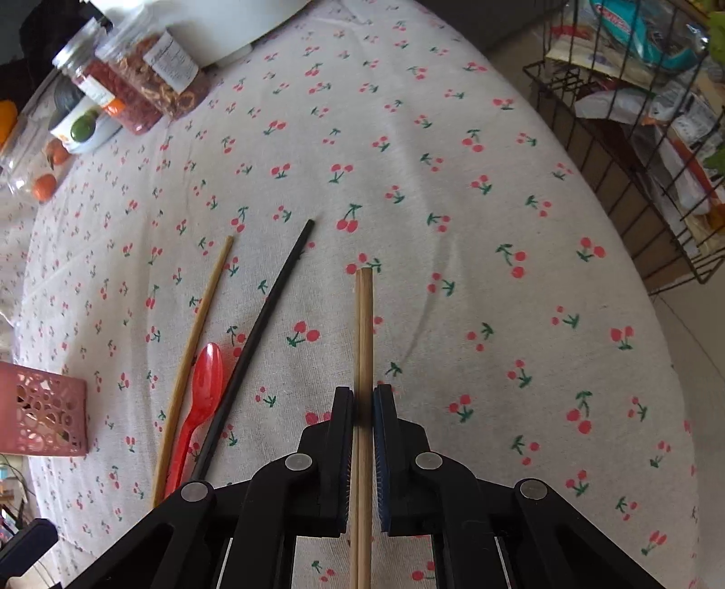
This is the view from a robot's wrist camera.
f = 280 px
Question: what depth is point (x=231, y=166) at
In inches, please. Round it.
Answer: About 8 inches

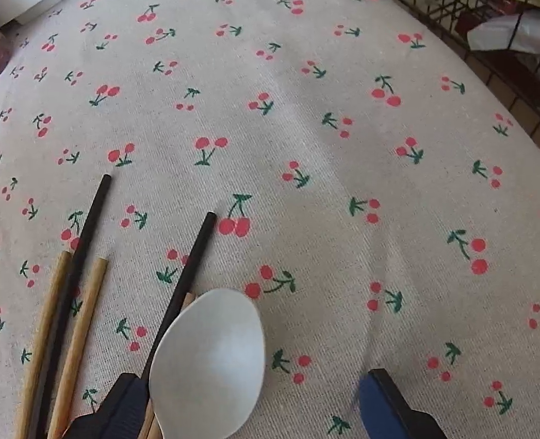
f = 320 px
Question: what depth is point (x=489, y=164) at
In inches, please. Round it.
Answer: About 5 inches

